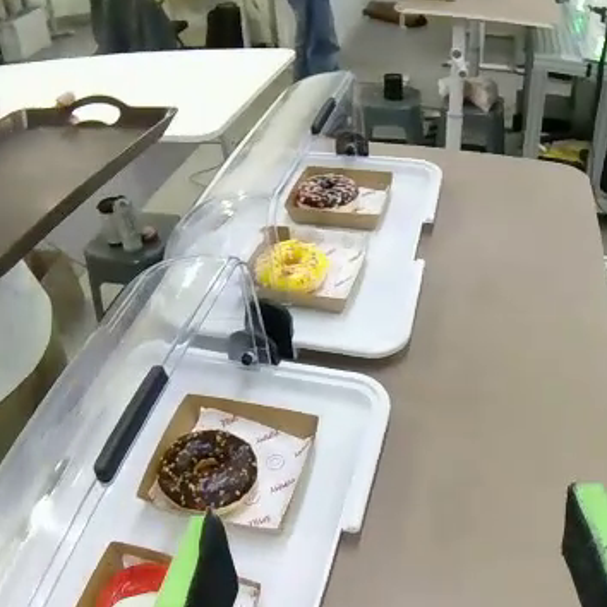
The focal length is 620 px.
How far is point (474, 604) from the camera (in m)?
0.482
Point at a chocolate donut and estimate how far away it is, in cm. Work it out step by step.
Position in the image: (208, 468)
Edge pixels: (158, 470), (256, 470)
Apparent size = 256 − 158 = 98 px
Physical size ≈ 9.1 cm
Depth = focal length × physical size / apparent size = 620 × 9.1 / 98 = 57.6 cm
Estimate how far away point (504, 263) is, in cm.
81.9
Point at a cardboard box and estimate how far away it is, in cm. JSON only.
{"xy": [371, 180], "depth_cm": 95.1}
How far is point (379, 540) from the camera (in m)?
0.531
